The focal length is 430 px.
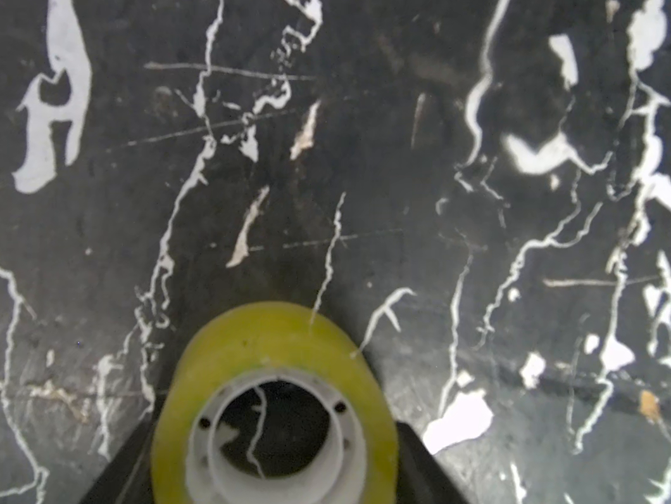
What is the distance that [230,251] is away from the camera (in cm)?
9.2

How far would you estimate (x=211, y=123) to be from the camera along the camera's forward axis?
0.086m

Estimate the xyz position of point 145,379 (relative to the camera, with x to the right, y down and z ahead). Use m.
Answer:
(-0.043, 0.026, 0.094)

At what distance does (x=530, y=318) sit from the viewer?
10.9cm

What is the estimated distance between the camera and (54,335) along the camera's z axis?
88 mm

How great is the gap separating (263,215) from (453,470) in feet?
0.243

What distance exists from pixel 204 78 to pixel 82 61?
0.082 feet

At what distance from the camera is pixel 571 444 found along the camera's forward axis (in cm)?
11.8

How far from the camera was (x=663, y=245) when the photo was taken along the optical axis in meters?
0.112

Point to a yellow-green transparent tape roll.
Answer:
(275, 334)

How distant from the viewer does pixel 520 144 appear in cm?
10.0

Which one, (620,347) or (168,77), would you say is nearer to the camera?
(168,77)

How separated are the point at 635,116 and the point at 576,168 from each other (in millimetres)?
17

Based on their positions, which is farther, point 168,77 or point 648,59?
point 648,59

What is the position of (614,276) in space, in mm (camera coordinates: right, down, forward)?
(65, 4, 111)

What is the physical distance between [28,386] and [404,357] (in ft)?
0.278

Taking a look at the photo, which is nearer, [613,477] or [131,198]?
[131,198]

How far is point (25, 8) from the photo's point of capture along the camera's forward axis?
0.242 feet
